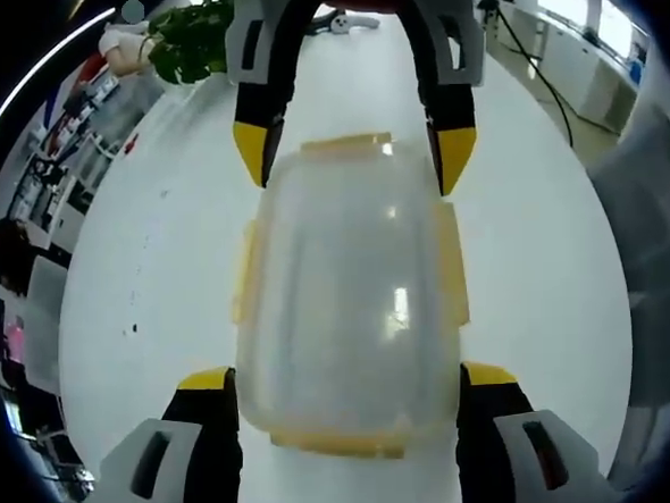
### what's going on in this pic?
A wide-angle view from a gripper shows its black, gray and yellow jaws around a translucent plastic box with yellowish latches on a white table, with a busy room behind.

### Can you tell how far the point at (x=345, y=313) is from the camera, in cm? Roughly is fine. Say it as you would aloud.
seventeen centimetres

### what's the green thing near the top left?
A leafy plant

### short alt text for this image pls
Gripper jaws around a latched plastic box

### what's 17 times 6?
17 times 6 is 102.

